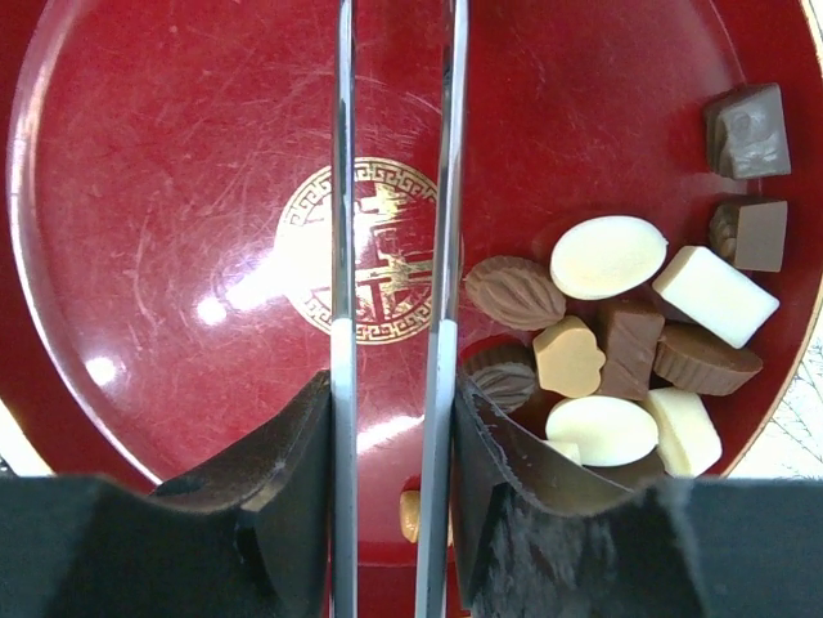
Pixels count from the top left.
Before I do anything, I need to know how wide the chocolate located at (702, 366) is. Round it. 2cm.
